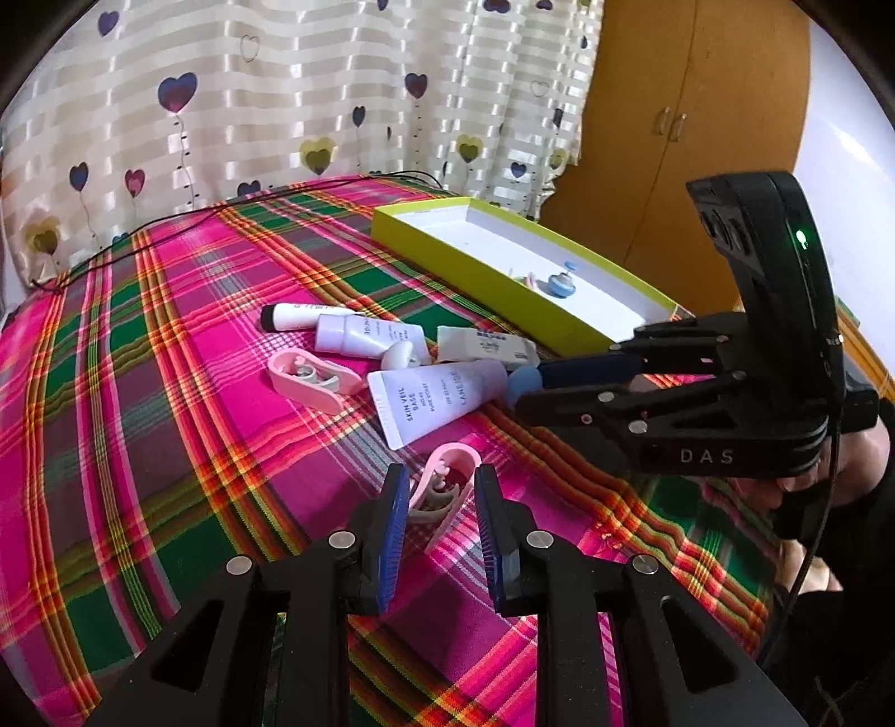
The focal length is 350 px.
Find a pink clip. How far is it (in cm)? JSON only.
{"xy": [315, 382], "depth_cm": 17.1}
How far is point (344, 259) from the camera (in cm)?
29.1
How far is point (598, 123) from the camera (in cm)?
78.3
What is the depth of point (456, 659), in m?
0.098
